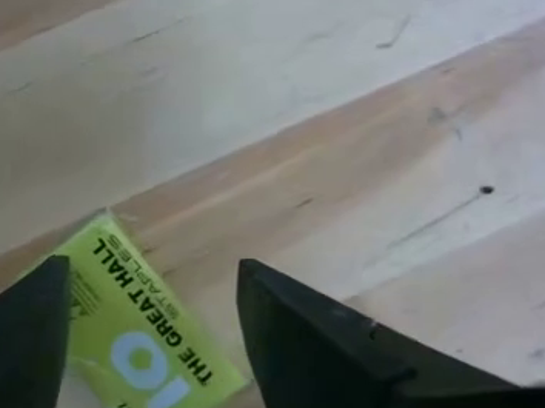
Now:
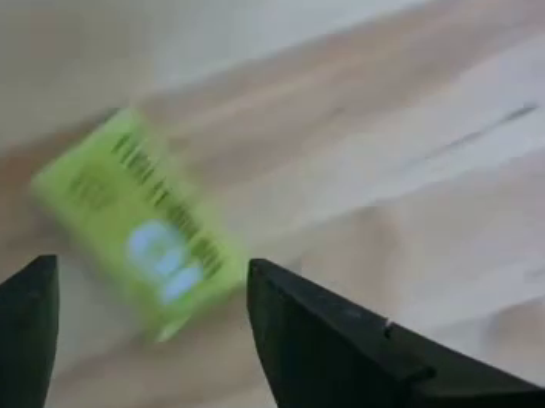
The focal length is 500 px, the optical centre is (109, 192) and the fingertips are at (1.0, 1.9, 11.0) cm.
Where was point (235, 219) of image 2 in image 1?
[218, 326]
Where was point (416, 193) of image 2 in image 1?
[400, 278]
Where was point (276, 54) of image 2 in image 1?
[244, 149]
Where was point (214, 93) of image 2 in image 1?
[187, 193]
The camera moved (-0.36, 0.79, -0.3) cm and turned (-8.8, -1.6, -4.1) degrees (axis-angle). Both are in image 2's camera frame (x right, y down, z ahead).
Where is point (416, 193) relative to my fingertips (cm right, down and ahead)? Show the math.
Same point in image 1: (400, 278)
Lens distortion: small
Without the rotation = (400, 278) rotated by (8.8, 1.6, 4.1) degrees = (409, 222)
Disparity in y = 222 - 193 = 29 px
Pixels from centre = 222 - 192 = 30 px
Depth = (focal length * move down - pixels from centre * move ahead) / disparity = (500 * 0.79 - 30 * (-0.3)) / 29 = (395 - (-9)) / 29 = 404 / 29 = 13.9 cm
Right of the camera = (x - centre x) * depth / focal length = (416 - 109) * 13.9 / 500 = 8.5 cm
Down from the camera = (y - centre y) * depth / focal length = (193 - 192) * 13.9 / 500 = 0.0 cm
From the fingertips = (right, down, depth) - fingertips = (8.5, 0.0, 13.9) - (1.0, 1.9, 11.0) = (7.5, -1.9, 2.9) cm
Would the fingertips close on that exact spot? no
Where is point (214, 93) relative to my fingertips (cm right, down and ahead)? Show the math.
Same point in image 1: (187, 193)
Lens distortion: small
Without the rotation = (187, 193) rotated by (8.8, 1.6, 4.1) degrees = (205, 122)
Disparity in y = 122 - 93 = 29 px
Pixels from centre = 122 - 192 = -70 px
Depth = (focal length * move down - pixels from centre * move ahead) / disparity = (500 * 0.79 - (-70) * (-0.3)) / 29 = (395 - 21) / 29 = 374 / 29 = 12.9 cm
Right of the camera = (x - centre x) * depth / focal length = (214 - 109) * 12.9 / 500 = 2.7 cm
Down from the camera = (y - centre y) * depth / focal length = (93 - 192) * 12.9 / 500 = -2.6 cm
From the fingertips = (right, down, depth) - fingertips = (2.7, -2.6, 12.9) - (1.0, 1.9, 11.0) = (1.7, -4.5, 1.9) cm
Would the fingertips close on that exact spot? no
